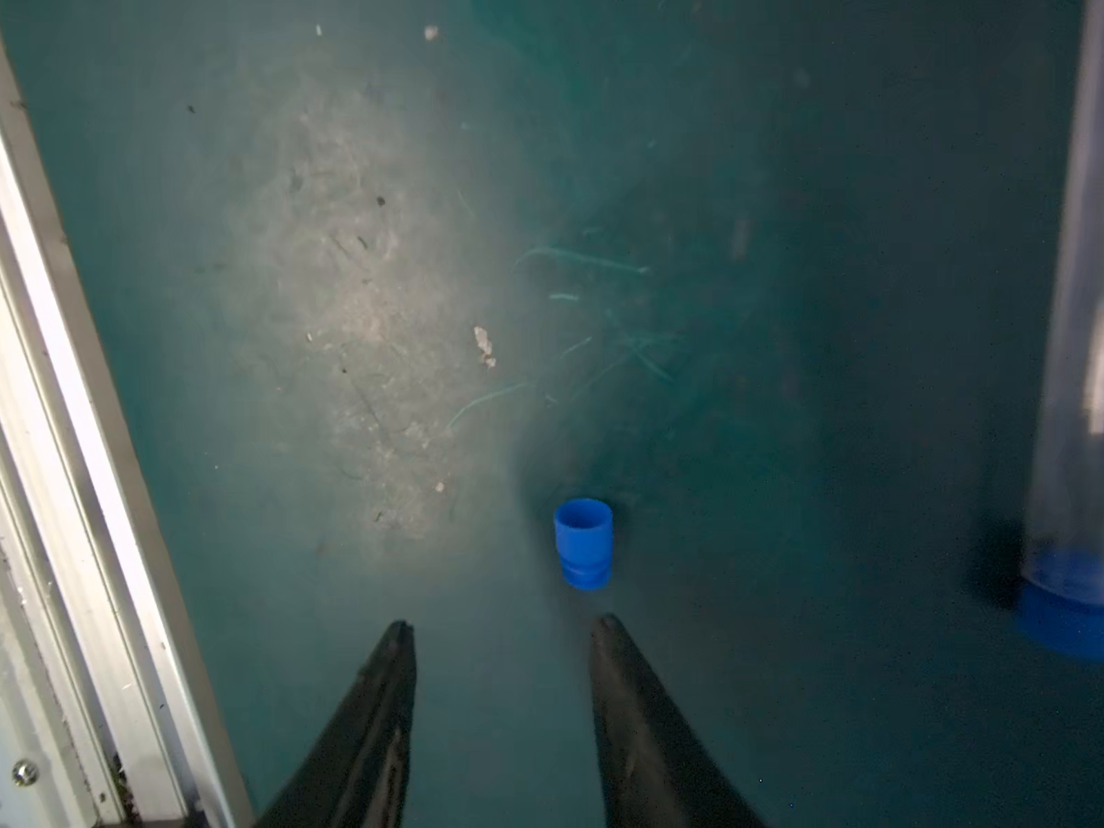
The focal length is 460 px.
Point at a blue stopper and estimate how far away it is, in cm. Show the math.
Pixel: (582, 519)
Endpoints: (556, 545), (612, 543)
Size in pixels = √((612 - 556)² + (545 - 543)²) = 56 px
Actual size ≈ 1.5 cm
Depth = focal length × actual size / size in pixels = 460 × 1.5 / 56 = 12.3 cm
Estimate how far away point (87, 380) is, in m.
0.155
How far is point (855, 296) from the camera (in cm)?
11.4
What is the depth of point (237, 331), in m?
0.143
